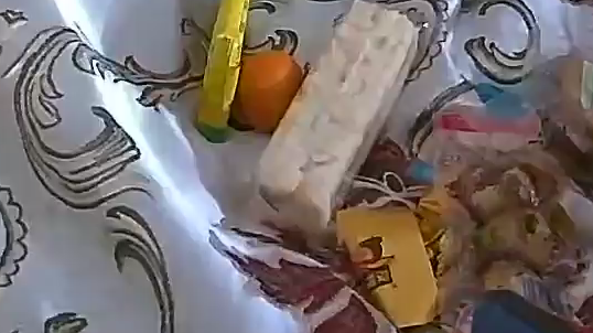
**A curtain drawn sideways across the camera's view hides the long white rice-cracker bar sooner than the yellow packet near <227, 40>. Was it drawn from the left or right?
a. right
b. left**
a

**For the long white rice-cracker bar to have a smaller x coordinate than the yellow packet near <227, 40>, which way must the x-axis increase across the image: left or right?
a. right
b. left**
b

**Scanning this photo from bottom to top, which of the yellow packet near <227, 40> or the long white rice-cracker bar do you reach last?
a. the long white rice-cracker bar
b. the yellow packet**
b

**Rejecting the object shown lower in the frame, which of the yellow packet near <227, 40> or the long white rice-cracker bar would be chosen?
a. the long white rice-cracker bar
b. the yellow packet**
b

